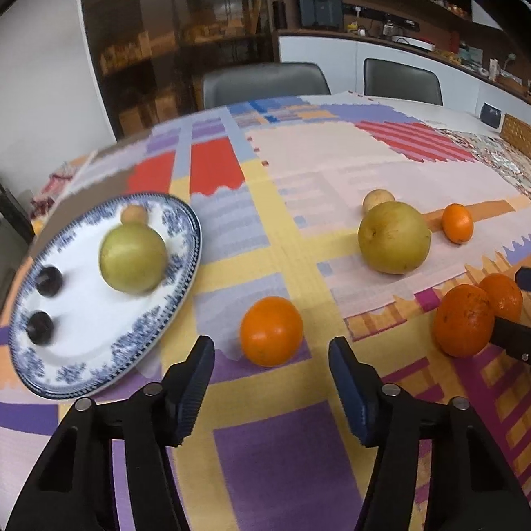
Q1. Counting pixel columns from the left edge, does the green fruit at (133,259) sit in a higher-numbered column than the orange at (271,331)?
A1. no

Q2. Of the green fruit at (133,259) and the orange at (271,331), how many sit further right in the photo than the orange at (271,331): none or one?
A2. none

